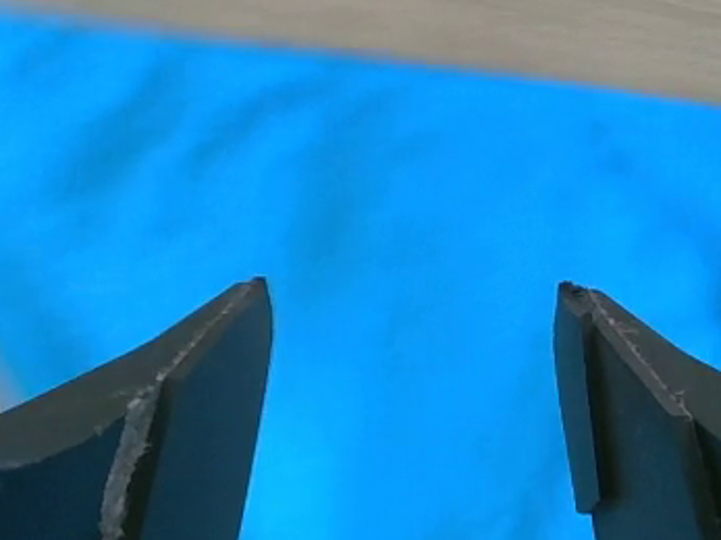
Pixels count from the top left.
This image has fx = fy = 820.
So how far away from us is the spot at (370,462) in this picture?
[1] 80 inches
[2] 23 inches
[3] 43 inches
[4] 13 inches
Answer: 4
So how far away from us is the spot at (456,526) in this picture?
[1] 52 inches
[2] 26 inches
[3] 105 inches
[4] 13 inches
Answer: 4
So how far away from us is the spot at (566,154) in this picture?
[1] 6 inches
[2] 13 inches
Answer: 2
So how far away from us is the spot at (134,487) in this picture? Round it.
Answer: 3 inches.
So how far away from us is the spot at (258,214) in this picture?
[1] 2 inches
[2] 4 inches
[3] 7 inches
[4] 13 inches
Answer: 4
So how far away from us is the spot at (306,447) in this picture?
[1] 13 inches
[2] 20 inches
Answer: 1
